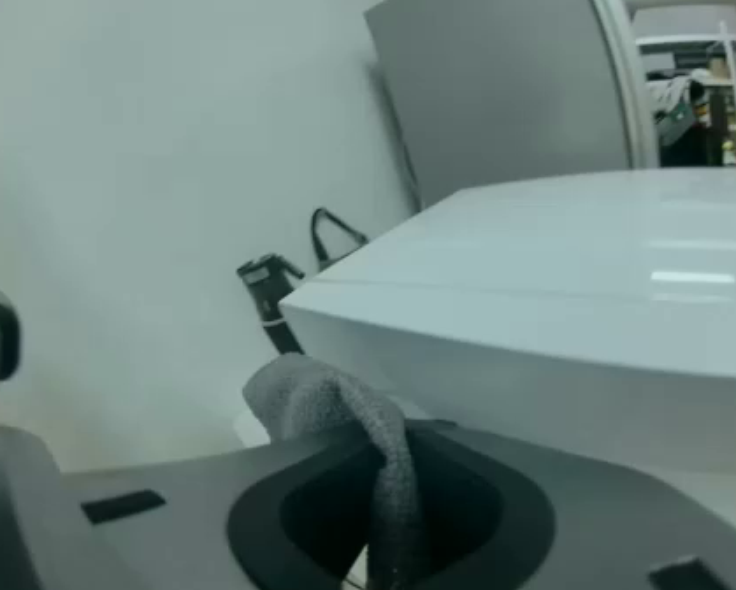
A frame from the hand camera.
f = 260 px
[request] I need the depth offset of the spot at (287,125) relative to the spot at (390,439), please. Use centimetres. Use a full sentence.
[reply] Taking the spot at (390,439) as the reference, the spot at (287,125) is farther away by 42.5 centimeters.
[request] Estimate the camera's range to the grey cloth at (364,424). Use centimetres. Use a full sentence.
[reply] The camera depth at the grey cloth at (364,424) is 9.5 centimeters.
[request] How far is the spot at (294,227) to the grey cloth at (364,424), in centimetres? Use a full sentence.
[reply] The Euclidean distance from the spot at (294,227) to the grey cloth at (364,424) measures 52.3 centimeters.
